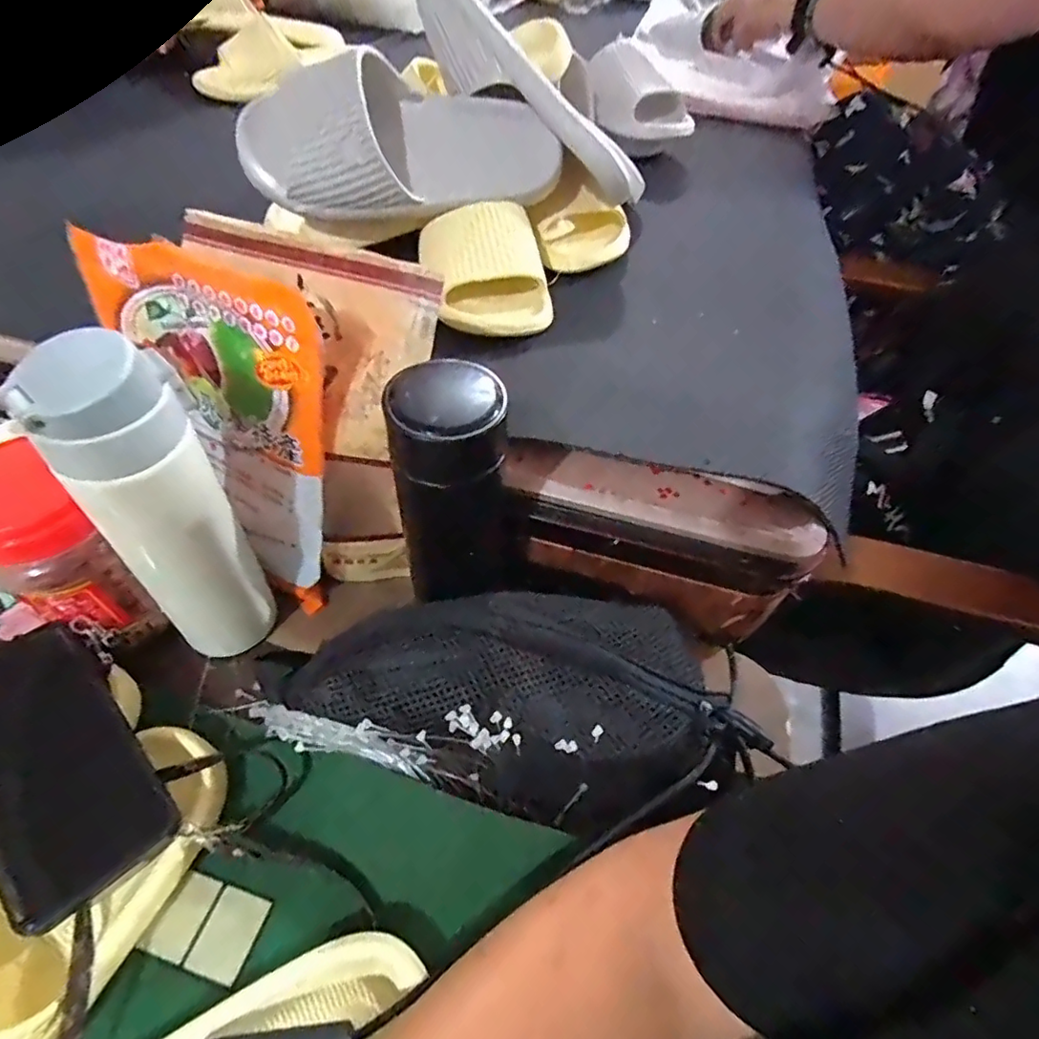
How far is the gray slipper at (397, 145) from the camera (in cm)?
47.0
